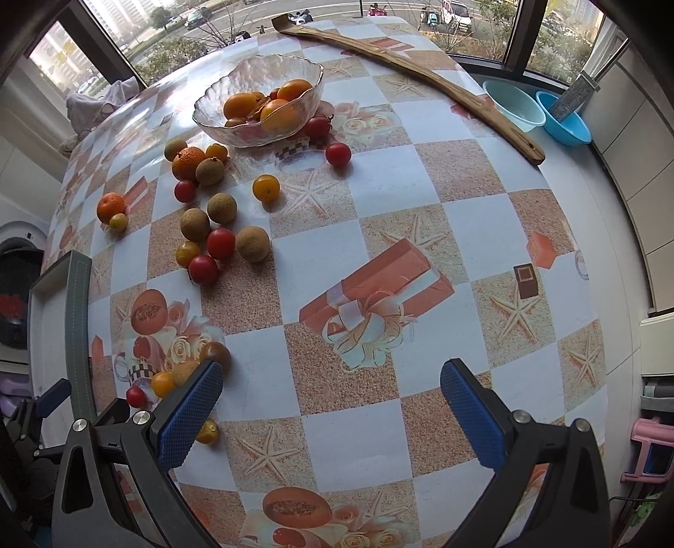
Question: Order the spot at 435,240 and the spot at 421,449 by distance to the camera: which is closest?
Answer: The spot at 421,449

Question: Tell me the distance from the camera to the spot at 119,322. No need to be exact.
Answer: 19 cm

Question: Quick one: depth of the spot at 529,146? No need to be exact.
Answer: 17 cm

